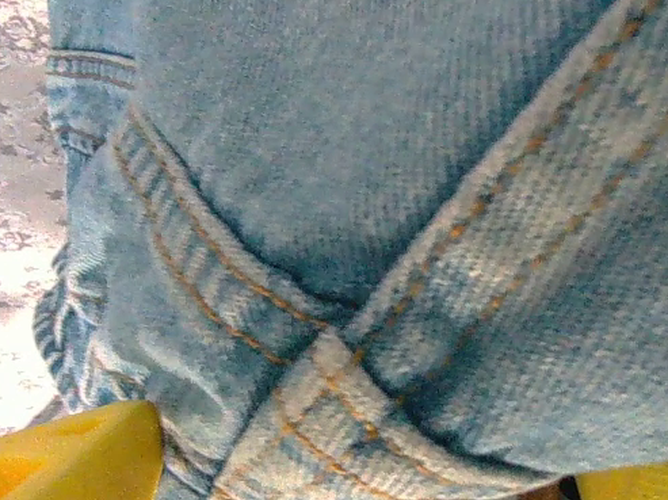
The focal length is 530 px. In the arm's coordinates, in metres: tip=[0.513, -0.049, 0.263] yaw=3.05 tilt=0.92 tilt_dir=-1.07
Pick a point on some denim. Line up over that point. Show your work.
Denim: pixel (397, 153)
Going straight down, the gripper lands at: (364, 421)
Error right in the picture ~ 0.026 m
Error up in the picture ~ 0.036 m
Picture right, in the arm's axes = (cos(yaw), sin(yaw)) = (cos(3.05), sin(3.05)) = (-0.996, 0.091)
Picture up, in the arm's axes = (-sin(yaw), cos(yaw)) = (-0.091, -0.996)
Move = error right * picture right + error up * picture up = 0.026 * (-0.996, 0.091) + 0.036 * (-0.091, -0.996) = (-0.029, -0.033) m
New position = tip + move = (0.513, -0.049) + (-0.029, -0.033) = (0.484, -0.082) m
Distance to move = sqrt((-0.029)**2 + (-0.033)**2) = 0.044 m
Lined up before the move (within 0.02 m)? 0.044 >= 0.02, so no
